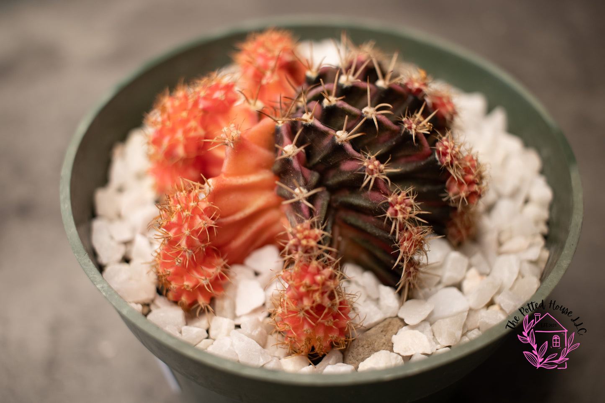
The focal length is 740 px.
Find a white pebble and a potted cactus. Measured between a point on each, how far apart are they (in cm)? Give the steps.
White pebble: at (132, 281), depth ≈ 15.3 cm
Potted cactus: at (305, 180), depth ≈ 14.0 cm
Offset across the image ≈ 4.1 cm
Depth offset = 15.3 - 14.0 = 1.3 cm
Total distance = √(offset across the image² + depth offset²) = √(4.1² + 1.3²) = 4.3 cm
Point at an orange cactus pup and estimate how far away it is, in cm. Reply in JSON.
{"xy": [189, 249], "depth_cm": 14.0}
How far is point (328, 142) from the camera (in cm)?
14.0
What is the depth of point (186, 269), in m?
0.143
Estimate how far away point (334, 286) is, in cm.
13.3
